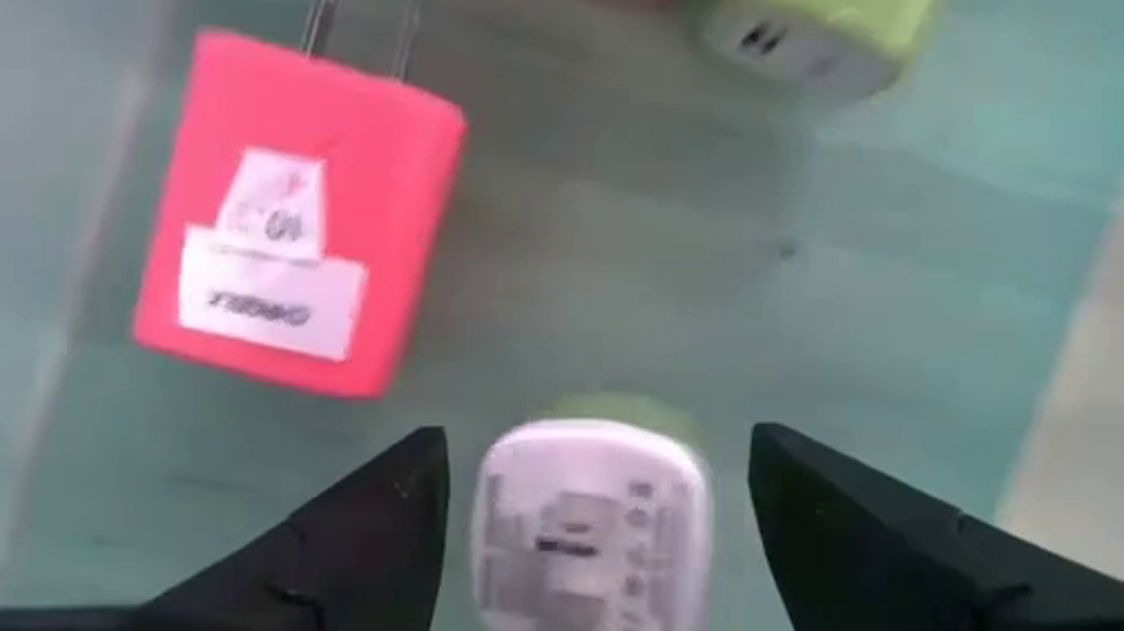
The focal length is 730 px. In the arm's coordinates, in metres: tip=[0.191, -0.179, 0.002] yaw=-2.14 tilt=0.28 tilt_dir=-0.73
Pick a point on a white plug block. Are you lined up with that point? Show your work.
White plug block: at (585, 542)
Going straight down, the gripper lands at: (612, 453)
Error right in the picture ≈ -0.006 m
Error up in the picture ≈ -0.007 m
Picture right, in the arm's axes = (cos(yaw), sin(yaw)) = (cos(-2.14), sin(-2.14)) = (-0.539, -0.842)
Picture up, in the arm's axes = (-sin(yaw), cos(yaw)) = (0.842, -0.539)
Move = error right × picture right + error up × picture up = -0.006 × (-0.539, -0.842) + (-0.007) × (0.842, -0.539) = (-0.003, 0.009) m
Target = tip + move = (0.191, -0.179) + (-0.003, 0.009) = (0.188, -0.170) m
Distance to move = √((-0.003)² + 0.009²) = 0.009 m
Lined up (within 0.02 m)? 0.009 < 0.02, so yes
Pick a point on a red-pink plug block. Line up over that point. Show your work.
Red-pink plug block: at (299, 217)
Going straight down, the gripper lands at: (612, 453)
Error right in the picture ≈ -0.040 m
Error up in the picture ≈ 0.033 m
Picture right, in the arm's axes = (cos(yaw), sin(yaw)) = (cos(-2.14), sin(-2.14)) = (-0.539, -0.842)
Picture up, in the arm's axes = (-sin(yaw), cos(yaw)) = (0.842, -0.539)
Move = error right × picture right + error up × picture up = -0.040 × (-0.539, -0.842) + 0.033 × (0.842, -0.539) = (0.049, 0.016) m
Target = tip + move = (0.191, -0.179) + (0.049, 0.016) = (0.240, -0.163) m
Distance to move = √(0.049² + 0.016²) = 0.052 m
Already lined up (within 0.02 m)? 0.052 ≥ 0.02, so no
